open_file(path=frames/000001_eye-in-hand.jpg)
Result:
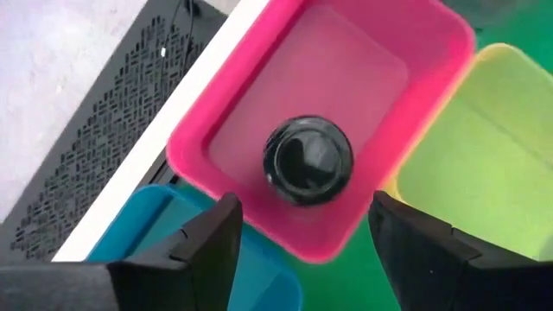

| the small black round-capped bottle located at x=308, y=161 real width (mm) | 43 |
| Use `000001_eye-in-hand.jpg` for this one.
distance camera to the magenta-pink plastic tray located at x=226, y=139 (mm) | 236 |
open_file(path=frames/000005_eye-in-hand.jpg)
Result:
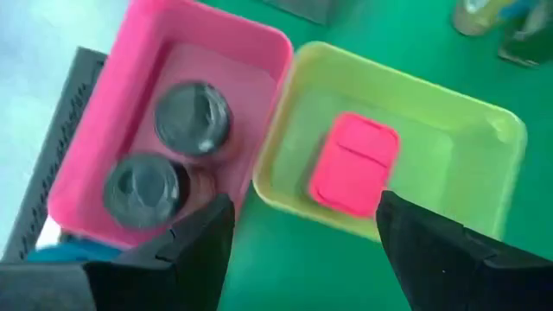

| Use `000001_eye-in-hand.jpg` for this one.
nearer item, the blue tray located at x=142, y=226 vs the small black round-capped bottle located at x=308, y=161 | small black round-capped bottle |
